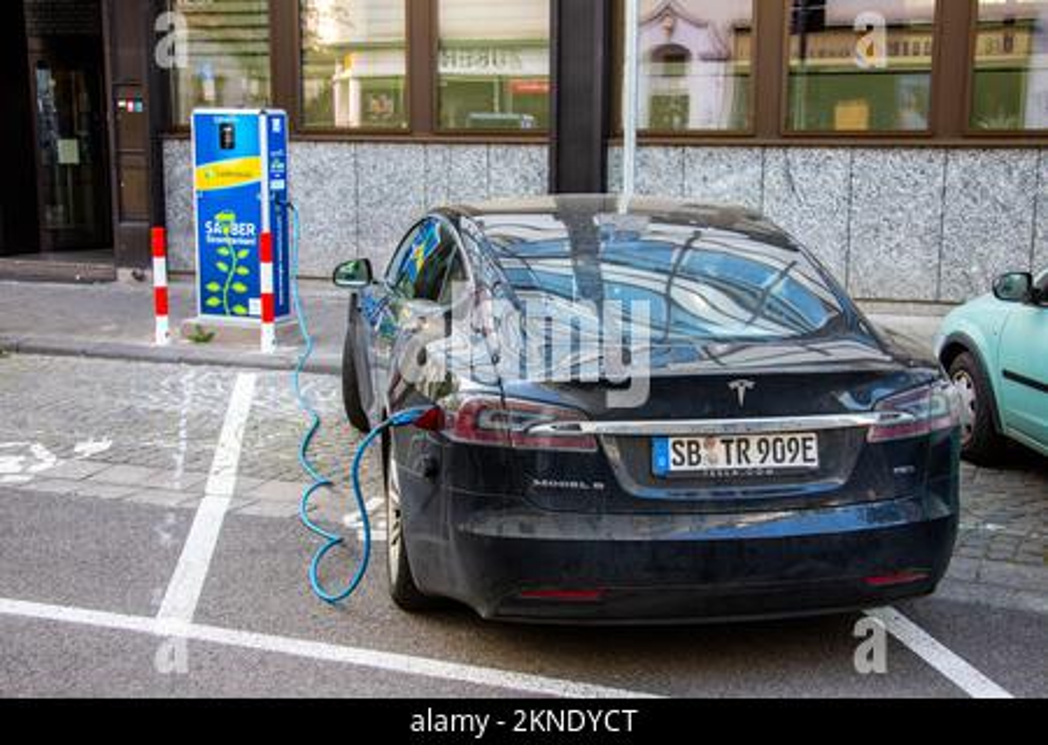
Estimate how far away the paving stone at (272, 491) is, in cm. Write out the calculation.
Edges: (235, 489), (301, 493)
True size ≈ 34.3 cm
Size in the image = √((301 - 235)² + (493 - 489)²) = 66 px
Focal length ≈ 1320 px
Depth = focal length · true size / size in the image = 1320 · 34.3 / 66 = 686.0 cm
